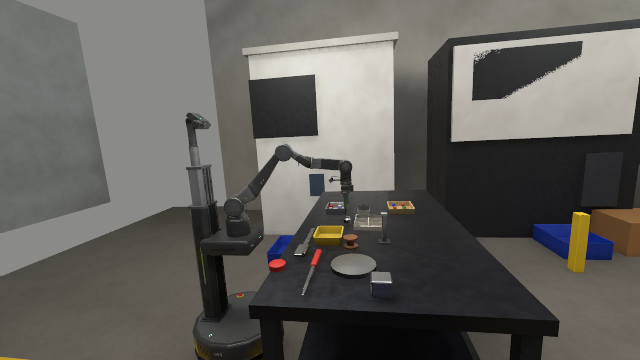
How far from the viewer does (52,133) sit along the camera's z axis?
547.3 centimetres

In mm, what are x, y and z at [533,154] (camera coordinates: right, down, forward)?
(2452, -293, 3175)

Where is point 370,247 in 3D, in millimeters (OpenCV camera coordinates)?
(235, 315, 1289)

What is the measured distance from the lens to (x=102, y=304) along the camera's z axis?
2.435 metres

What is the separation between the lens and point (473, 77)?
308.6 centimetres

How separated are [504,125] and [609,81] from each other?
41.75 inches

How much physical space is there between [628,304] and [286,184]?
3.351m

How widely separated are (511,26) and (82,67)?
831.5 centimetres

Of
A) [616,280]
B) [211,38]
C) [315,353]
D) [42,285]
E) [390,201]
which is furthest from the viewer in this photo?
[211,38]

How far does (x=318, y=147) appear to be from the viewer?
11.799 feet

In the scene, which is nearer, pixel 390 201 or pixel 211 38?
pixel 390 201

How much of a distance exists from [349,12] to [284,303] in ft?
15.383

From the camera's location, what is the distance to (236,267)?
9.808 feet

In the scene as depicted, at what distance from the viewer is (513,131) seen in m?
3.120

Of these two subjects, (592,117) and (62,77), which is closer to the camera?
(592,117)

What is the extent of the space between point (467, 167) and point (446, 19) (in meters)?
2.466

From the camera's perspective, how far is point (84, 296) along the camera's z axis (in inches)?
101.56

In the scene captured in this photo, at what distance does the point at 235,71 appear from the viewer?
4847 mm

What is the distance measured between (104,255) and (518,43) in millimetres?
5453

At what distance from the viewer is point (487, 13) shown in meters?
4.110

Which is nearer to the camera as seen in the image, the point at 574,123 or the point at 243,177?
the point at 574,123

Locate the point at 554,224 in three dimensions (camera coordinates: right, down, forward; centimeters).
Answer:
(275.2, 52.2, 324.4)

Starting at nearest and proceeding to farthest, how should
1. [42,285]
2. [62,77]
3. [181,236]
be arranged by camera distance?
[42,285] → [181,236] → [62,77]
